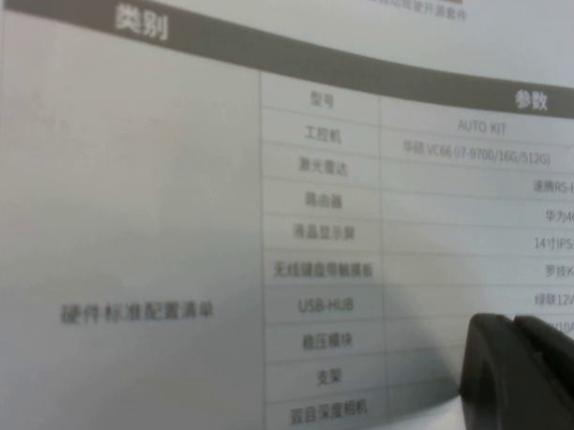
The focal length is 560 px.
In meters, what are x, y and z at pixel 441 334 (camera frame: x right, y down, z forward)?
(0.034, 0.026, 0.124)

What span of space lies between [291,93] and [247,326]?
0.050 metres

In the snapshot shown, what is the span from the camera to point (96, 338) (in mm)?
100

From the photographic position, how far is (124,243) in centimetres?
10.4

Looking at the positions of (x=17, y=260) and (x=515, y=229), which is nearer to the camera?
(x=17, y=260)

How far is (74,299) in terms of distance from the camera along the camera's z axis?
10.0 centimetres

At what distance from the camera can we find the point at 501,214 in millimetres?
136

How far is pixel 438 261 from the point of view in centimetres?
12.7

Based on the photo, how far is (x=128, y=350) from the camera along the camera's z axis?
0.101 meters

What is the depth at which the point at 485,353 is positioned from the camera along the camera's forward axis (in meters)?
0.099

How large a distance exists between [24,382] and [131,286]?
23 millimetres

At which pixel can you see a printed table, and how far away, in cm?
(360,223), 12.2 cm

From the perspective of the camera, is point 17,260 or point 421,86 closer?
point 17,260

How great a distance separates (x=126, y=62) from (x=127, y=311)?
48mm

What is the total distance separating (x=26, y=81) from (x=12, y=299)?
0.129 ft

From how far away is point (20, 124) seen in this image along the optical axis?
10.1cm

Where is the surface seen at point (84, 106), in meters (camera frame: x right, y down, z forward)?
(-0.038, -0.020, 0.106)
